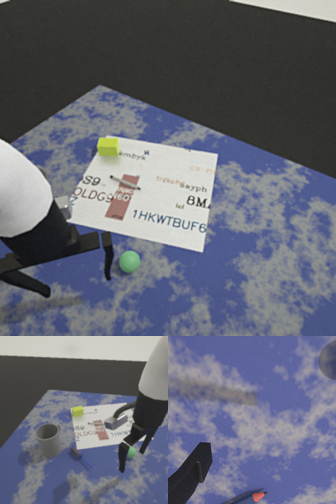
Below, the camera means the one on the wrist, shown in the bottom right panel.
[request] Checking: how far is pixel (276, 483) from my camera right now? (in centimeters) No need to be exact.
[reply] 24
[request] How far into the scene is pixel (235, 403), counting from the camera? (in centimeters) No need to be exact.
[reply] 20
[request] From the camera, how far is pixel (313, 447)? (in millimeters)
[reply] 218
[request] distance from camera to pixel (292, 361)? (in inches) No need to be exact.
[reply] 7
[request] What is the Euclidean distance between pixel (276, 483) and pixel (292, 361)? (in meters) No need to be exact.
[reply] 0.16
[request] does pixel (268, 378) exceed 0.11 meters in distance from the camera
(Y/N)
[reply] Y
